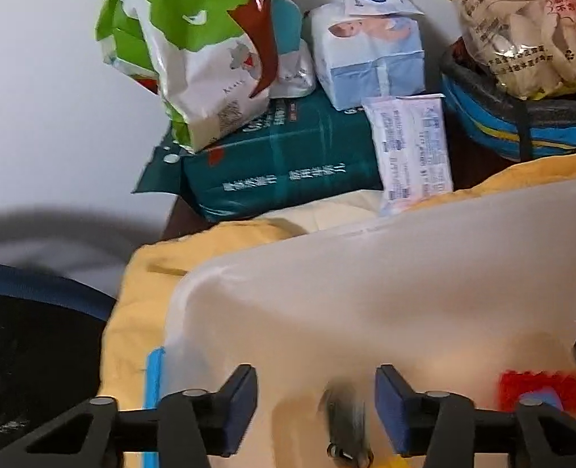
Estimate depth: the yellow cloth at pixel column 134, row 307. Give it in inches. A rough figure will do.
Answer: 16 inches.
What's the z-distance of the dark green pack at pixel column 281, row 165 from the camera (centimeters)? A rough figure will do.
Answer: 44 centimeters.
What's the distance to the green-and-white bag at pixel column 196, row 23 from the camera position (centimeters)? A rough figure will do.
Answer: 37 centimeters.
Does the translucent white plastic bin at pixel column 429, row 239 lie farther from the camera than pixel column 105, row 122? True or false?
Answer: False.
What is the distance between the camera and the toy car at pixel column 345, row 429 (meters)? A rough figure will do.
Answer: 0.26 meters.
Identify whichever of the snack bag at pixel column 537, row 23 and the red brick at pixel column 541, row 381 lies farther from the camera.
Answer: The snack bag.
